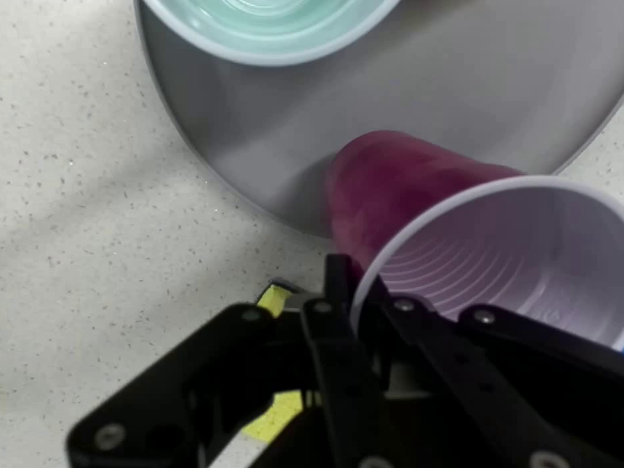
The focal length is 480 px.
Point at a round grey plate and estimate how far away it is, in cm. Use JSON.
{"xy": [498, 77], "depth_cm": 26.4}
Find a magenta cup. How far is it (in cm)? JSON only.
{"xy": [474, 233], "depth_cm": 20.8}
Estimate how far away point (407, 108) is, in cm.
27.0
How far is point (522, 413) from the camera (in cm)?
8.0
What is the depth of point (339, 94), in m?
0.27
